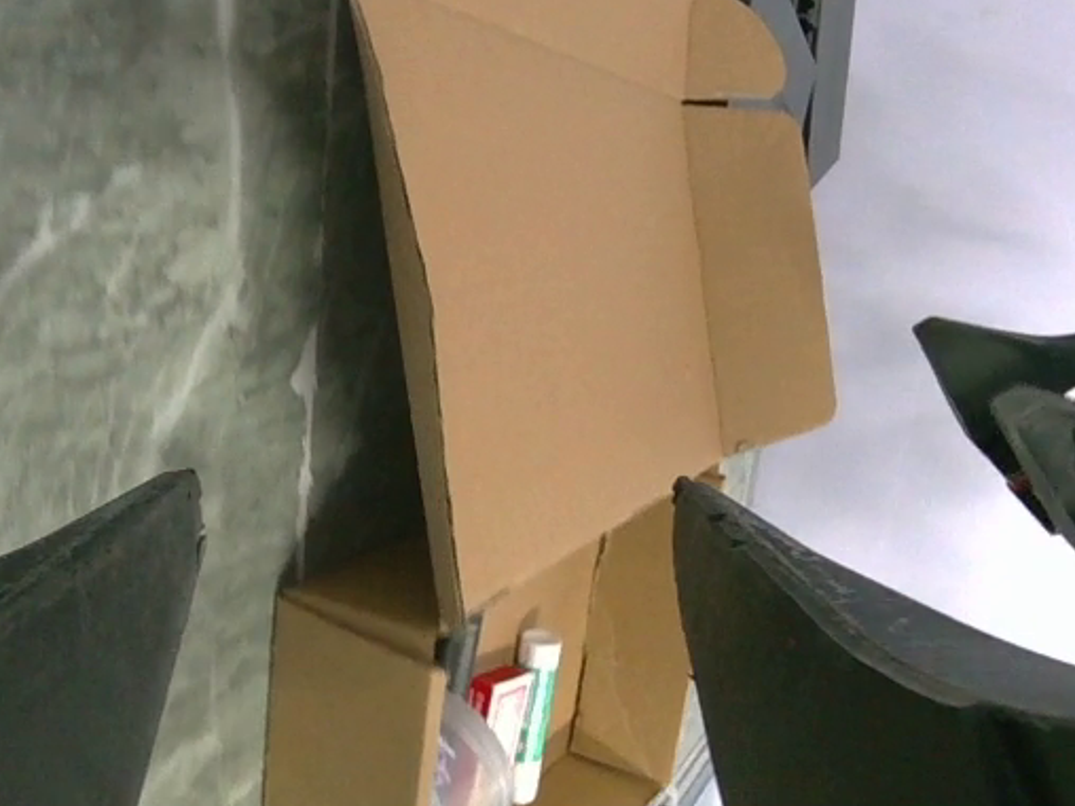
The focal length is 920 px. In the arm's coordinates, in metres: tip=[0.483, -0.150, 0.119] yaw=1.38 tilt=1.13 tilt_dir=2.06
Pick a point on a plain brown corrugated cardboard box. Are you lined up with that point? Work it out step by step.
Plain brown corrugated cardboard box: pixel (595, 199)
Where the gripper would land, going straight down: (45, 393)
Gap right in the picture ≈ 0.222 m
Gap up in the picture ≈ 0.030 m
Picture right, in the arm's axes = (cos(yaw), sin(yaw)) = (cos(1.38), sin(1.38)) = (0.190, 0.982)
Picture up, in the arm's axes = (-sin(yaw), cos(yaw)) = (-0.982, 0.190)
Move = gap right × picture right + gap up × picture up = 0.222 × (0.190, 0.982) + 0.030 × (-0.982, 0.190) = (0.013, 0.224) m
New position = tip + move = (0.483, -0.150) + (0.013, 0.224) = (0.496, 0.074) m
Distance to move = √(0.013² + 0.224²) = 0.224 m
Lined up (within 0.02 m)? 0.224 ≥ 0.02, so no
